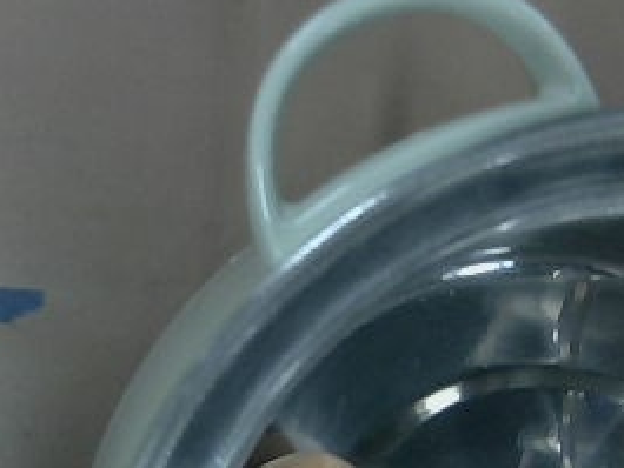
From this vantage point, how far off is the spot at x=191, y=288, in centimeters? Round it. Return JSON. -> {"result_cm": 33}
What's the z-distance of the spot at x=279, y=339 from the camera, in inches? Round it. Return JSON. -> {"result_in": 8}
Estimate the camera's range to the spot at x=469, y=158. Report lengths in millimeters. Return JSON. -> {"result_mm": 207}
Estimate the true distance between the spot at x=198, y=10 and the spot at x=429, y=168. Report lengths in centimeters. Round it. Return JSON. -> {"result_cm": 15}
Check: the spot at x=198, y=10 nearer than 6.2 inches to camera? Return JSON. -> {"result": false}
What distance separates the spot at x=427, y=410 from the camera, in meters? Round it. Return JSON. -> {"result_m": 0.29}
